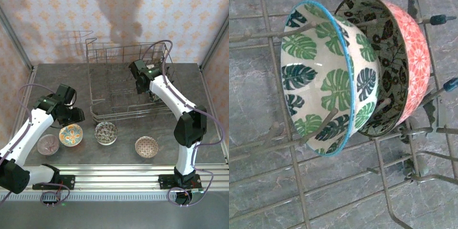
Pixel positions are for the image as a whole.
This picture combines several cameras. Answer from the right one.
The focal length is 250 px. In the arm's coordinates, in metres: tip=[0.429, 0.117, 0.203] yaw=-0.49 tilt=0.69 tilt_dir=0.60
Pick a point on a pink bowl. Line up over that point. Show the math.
Pink bowl: pixel (410, 55)
Where the gripper would land: (289, 146)
Offset right in the picture ~ 0.061 m
Offset up in the picture ~ 0.064 m
Picture right, in the arm's axes = (cos(yaw), sin(yaw)) = (cos(-0.49), sin(-0.49)) = (0.882, -0.471)
Picture up, in the arm's axes = (-sin(yaw), cos(yaw)) = (0.471, 0.882)
Move = offset right * picture right + offset up * picture up = 0.061 * (0.882, -0.471) + 0.064 * (0.471, 0.882) = (0.084, 0.028) m
Target = tip + move = (0.429, 0.117) + (0.084, 0.028) = (0.513, 0.145) m
Distance to move = sqrt(0.084**2 + 0.028**2) = 0.089 m
Lined up to begin with (within 0.02 m)? 0.089 >= 0.02, so no
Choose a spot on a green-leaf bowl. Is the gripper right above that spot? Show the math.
Green-leaf bowl: pixel (325, 78)
Where the gripper would land: (289, 146)
Offset right in the picture ~ 0.035 m
Offset up in the picture ~ 0.066 m
Picture right, in the arm's axes = (cos(yaw), sin(yaw)) = (cos(-0.49), sin(-0.49)) = (0.882, -0.471)
Picture up, in the arm's axes = (-sin(yaw), cos(yaw)) = (0.471, 0.882)
Move = offset right * picture right + offset up * picture up = 0.035 * (0.882, -0.471) + 0.066 * (0.471, 0.882) = (0.062, 0.042) m
Target = tip + move = (0.429, 0.117) + (0.062, 0.042) = (0.491, 0.159) m
Distance to move = sqrt(0.062**2 + 0.042**2) = 0.075 m
Lined up (within 0.02 m)? 0.075 >= 0.02, so no
